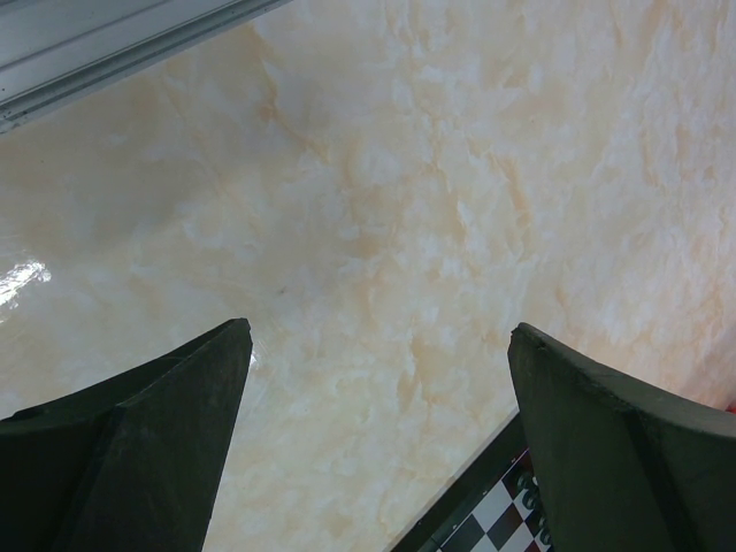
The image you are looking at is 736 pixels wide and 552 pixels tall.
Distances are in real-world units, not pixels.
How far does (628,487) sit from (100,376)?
18.8 cm

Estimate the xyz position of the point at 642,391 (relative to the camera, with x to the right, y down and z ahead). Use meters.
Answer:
(0.053, 0.023, 0.088)

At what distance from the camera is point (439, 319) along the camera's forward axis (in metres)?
0.276

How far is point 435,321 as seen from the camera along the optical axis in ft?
0.900

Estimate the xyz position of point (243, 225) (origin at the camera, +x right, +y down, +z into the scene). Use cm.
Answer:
(-5.8, -2.2, 19.8)

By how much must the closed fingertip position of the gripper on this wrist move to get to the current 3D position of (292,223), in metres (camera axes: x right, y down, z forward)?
(-0.039, -0.044, 0.061)

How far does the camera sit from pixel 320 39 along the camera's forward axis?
0.196 m

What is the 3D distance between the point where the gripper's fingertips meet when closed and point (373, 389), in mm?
121

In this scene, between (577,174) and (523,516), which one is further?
(523,516)

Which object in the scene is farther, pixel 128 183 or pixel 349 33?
pixel 349 33

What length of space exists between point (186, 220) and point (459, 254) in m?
0.155

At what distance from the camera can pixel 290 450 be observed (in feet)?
0.789

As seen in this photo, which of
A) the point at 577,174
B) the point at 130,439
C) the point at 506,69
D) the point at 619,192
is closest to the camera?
the point at 130,439

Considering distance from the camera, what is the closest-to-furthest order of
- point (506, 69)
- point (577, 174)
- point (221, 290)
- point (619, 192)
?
point (221, 290), point (506, 69), point (577, 174), point (619, 192)

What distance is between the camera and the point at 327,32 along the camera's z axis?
197 mm

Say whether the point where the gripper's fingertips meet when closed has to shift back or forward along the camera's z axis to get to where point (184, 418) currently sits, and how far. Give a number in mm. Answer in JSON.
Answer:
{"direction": "back", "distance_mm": 48}

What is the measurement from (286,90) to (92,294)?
0.115 meters

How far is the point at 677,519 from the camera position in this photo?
6.5 cm

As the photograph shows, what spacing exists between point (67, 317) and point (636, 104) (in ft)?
1.241

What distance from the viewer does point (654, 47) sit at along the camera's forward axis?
32.4 cm

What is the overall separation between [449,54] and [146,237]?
0.173 meters

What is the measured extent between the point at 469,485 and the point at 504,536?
6.8 cm

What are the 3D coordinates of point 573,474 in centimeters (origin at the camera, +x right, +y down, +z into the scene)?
(4.4, 4.4, 9.8)

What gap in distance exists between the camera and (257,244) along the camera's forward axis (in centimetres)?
20.4

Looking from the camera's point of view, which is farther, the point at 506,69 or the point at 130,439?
the point at 506,69

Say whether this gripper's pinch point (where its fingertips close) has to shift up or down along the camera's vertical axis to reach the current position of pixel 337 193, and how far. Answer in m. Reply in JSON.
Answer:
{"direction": "up", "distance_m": 0.059}

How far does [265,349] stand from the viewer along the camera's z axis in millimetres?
219
